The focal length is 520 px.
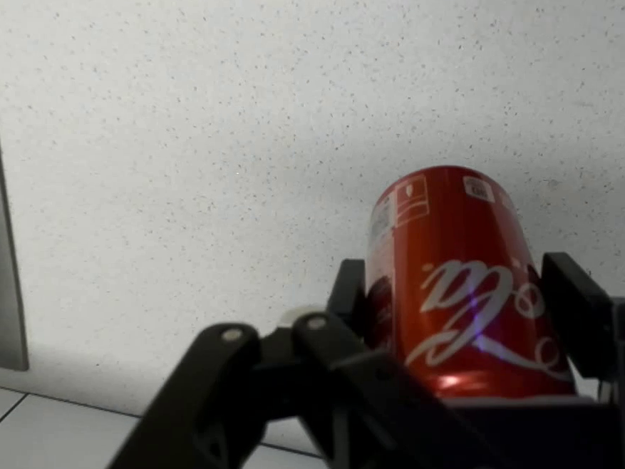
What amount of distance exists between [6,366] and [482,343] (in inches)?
28.23

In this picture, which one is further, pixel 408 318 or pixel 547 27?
pixel 547 27

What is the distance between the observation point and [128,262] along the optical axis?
58.2 cm

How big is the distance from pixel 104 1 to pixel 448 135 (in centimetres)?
32.1

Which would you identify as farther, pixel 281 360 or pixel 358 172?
pixel 358 172

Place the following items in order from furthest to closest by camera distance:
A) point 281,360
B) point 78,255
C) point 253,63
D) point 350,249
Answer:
point 78,255 > point 350,249 > point 253,63 > point 281,360

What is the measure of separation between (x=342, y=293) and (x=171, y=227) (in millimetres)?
436

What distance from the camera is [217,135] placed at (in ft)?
1.628

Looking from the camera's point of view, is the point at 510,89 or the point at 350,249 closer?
the point at 510,89

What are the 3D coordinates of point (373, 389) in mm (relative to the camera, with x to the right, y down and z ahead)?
(10, 26, 88)

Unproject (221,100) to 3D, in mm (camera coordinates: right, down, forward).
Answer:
(-82, -122, 482)

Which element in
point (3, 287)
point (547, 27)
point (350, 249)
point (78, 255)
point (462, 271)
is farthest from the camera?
point (3, 287)

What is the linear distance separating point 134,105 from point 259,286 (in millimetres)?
216

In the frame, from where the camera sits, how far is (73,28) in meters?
0.482

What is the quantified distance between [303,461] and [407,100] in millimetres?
452

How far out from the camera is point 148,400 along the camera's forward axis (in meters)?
0.665

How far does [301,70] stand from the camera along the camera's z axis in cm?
45.3

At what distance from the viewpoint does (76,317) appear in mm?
630

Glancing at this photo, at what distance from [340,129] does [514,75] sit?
6.12 inches

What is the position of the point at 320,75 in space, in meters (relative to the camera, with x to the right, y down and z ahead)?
(0.007, -0.138, 0.452)

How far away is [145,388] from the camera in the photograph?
65.8cm

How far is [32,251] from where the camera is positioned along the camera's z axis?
60.2 centimetres

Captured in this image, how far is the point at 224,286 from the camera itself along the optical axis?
0.570 m
